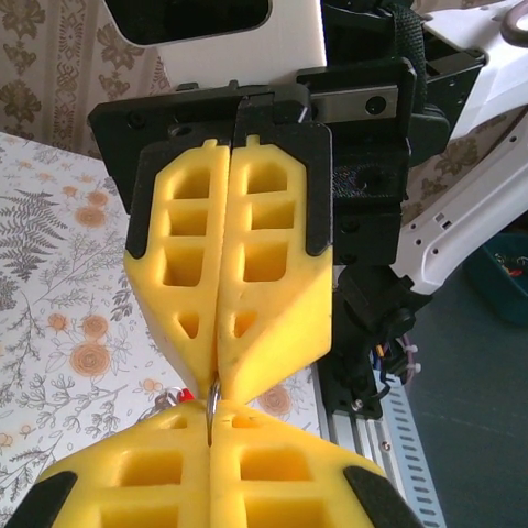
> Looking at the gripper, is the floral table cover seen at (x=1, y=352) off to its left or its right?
left
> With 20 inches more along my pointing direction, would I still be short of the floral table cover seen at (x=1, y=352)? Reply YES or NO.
NO
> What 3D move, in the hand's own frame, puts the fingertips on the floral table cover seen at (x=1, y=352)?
left by 7.8 inches, down by 7.4 inches, forward by 10.5 inches
